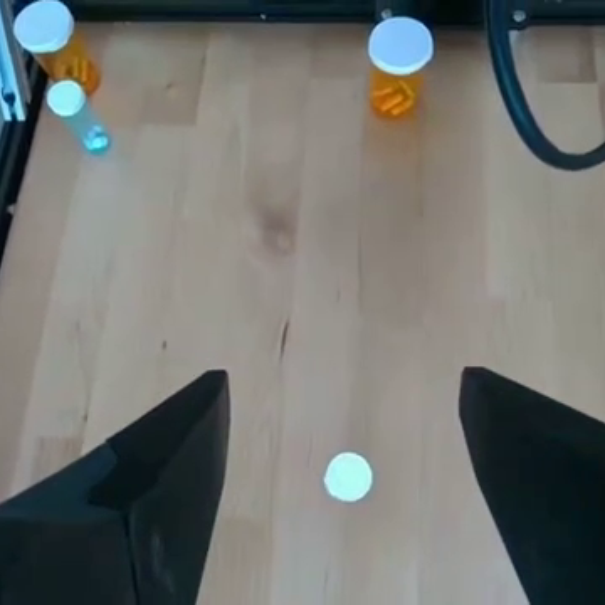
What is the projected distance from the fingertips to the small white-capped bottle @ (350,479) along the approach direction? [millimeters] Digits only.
154
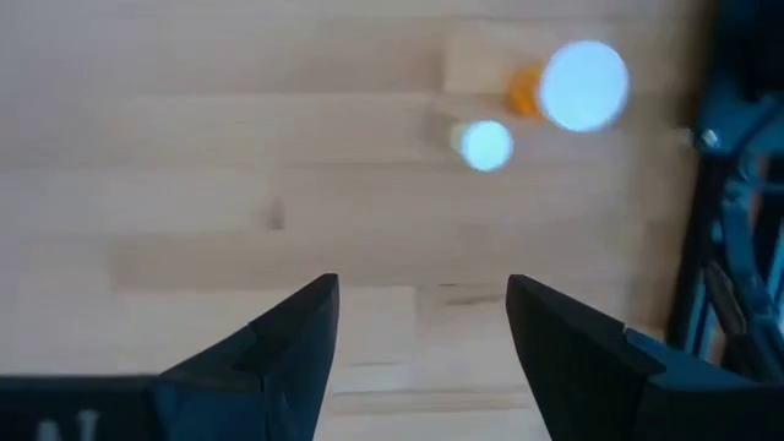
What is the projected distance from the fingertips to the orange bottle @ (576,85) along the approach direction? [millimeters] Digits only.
118
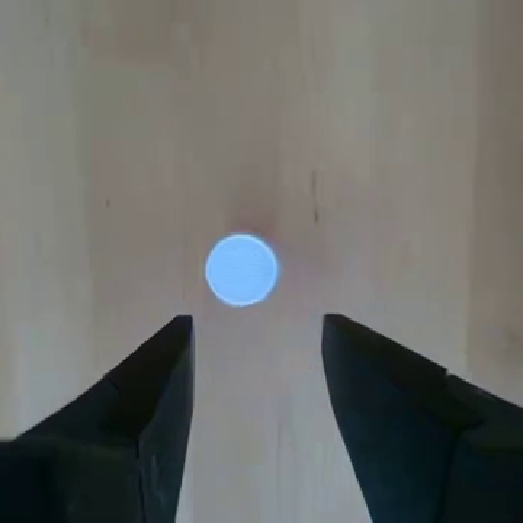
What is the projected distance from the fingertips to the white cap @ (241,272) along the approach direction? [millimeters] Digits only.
67
